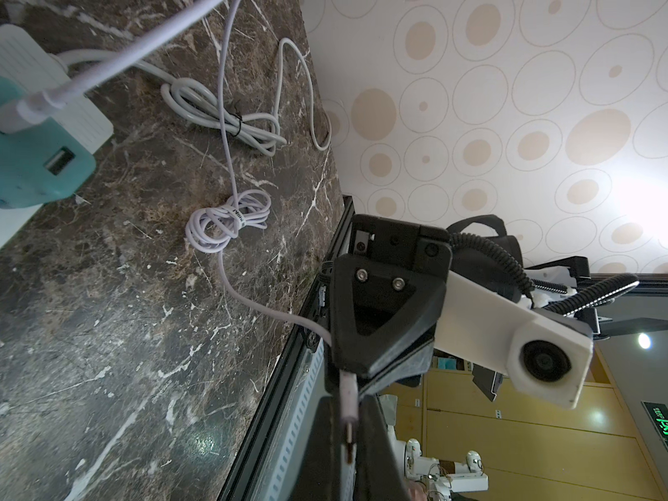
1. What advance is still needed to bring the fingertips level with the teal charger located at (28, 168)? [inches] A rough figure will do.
2
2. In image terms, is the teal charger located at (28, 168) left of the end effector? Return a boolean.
true
